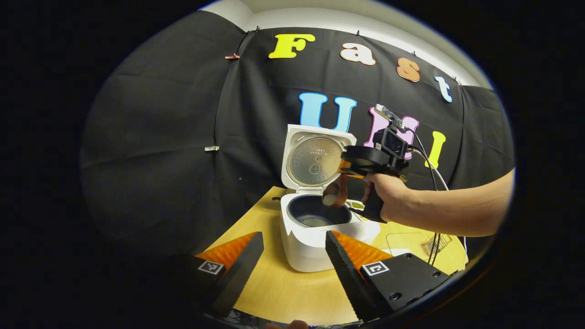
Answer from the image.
distance between the surface at column 367, row 224 and the surface at column 416, row 168:
699 millimeters.
depth reading for the surface at column 367, row 224:
310 millimeters.
distance from the surface at column 375, row 128 to the surface at column 278, row 245:
824 millimeters.
